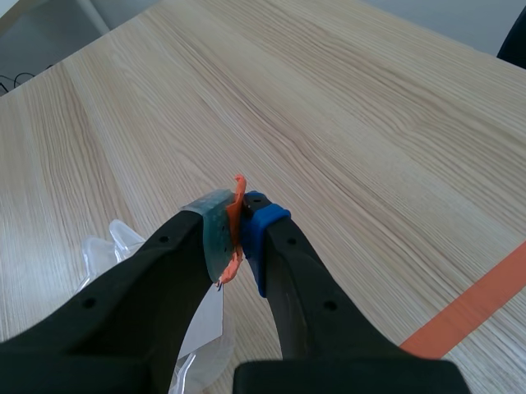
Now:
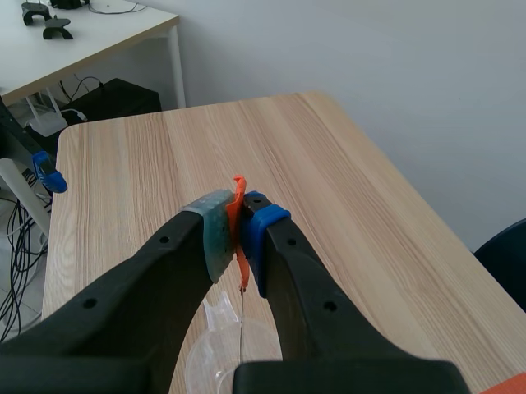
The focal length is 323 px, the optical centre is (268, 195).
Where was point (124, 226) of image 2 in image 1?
[35, 199]
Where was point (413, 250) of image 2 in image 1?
[400, 87]
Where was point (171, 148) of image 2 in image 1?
[76, 95]
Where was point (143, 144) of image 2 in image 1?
[45, 104]
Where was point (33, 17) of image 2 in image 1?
out of view
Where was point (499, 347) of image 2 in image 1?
out of view
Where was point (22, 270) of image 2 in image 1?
hidden
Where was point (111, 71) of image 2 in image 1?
[40, 59]
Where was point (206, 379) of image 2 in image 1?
hidden
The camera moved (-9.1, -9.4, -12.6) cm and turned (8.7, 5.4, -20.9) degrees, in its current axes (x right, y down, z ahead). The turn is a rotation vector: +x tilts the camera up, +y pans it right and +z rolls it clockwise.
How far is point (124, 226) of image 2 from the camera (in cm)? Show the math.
In image 1: (35, 199)
Lens distortion: small
Without the rotation = (35, 199) rotated by (-8.7, -5.4, 20.9) degrees = (-6, 154)
Shift in x = -6 − 124 = -130 px
Pixels from centre = -6 − 268 = -274 px
Depth = (focal length × move right − pixels from centre × move ahead) / shift = (323 × (-9.1) − (-274) × (-12.6)) / (-130) = (-2939.3 − 3452.4) / (-130) = -6391.7 / (-130) = 49.2 cm
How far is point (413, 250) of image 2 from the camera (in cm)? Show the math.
In image 1: (400, 87)
Lens distortion: small
Without the rotation = (400, 87) rotated by (-8.7, -5.4, 20.9) degrees = (382, 186)
Shift in y = 186 − 250 = -64 px
Pixels from centre = 186 − 195 = -9 px
Depth = (focal length × move down − pixels from centre × move ahead) / shift = (323 × (-9.4) − (-9) × (-12.6)) / (-64) = (-3036.2 − 113.4) / (-64) = -3149.6 / (-64) = 49.2 cm
